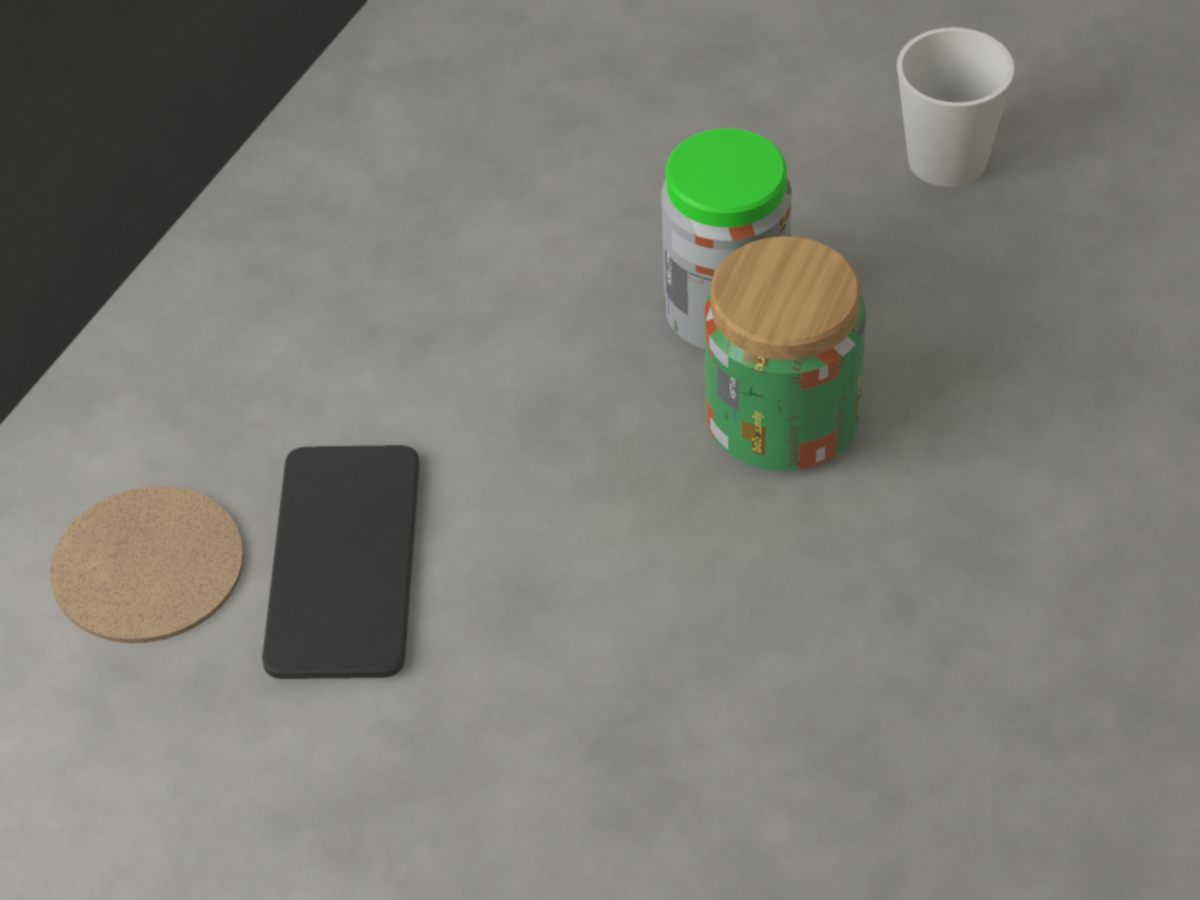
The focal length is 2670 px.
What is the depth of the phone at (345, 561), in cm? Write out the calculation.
Actual size ≈ 7.4 cm
Edge pixels: (274, 556), (411, 567)
Apparent size = √((411 - 274)² + (567 - 556)²) = 137 px
Distance = focal length · actual size / apparent size = 2670 · 7.4 / 137 = 144.2 cm
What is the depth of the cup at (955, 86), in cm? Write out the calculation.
Actual size ≈ 9.4 cm
Edge pixels: (955, 28), (955, 186)
Apparent size = 186 - 28 = 158 px
Distance = focal length · actual size / apparent size = 2670 · 9.4 / 158 = 158.8 cm
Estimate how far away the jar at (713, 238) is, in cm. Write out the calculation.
Actual size ≈ 7.0 cm
Edge pixels: (663, 240), (790, 236)
Apparent size = √((790 - 663)² + (240 - 236)²) = 127 px
Distance = focal length · actual size / apparent size = 2670 · 7.0 / 127 = 147.2 cm
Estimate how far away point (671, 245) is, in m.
1.48
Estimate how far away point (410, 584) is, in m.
1.43
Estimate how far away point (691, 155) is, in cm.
146.8
